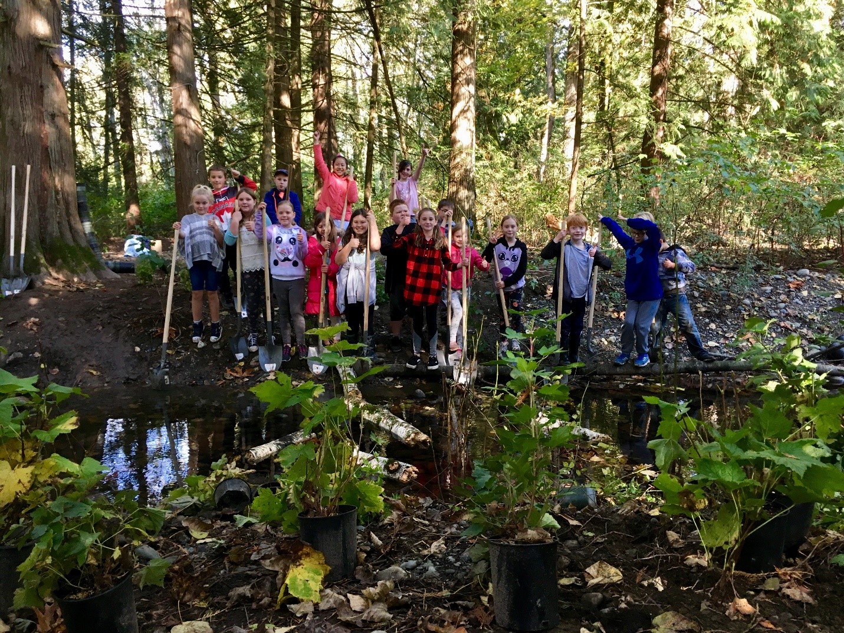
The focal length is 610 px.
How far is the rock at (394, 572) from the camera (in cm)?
298.6
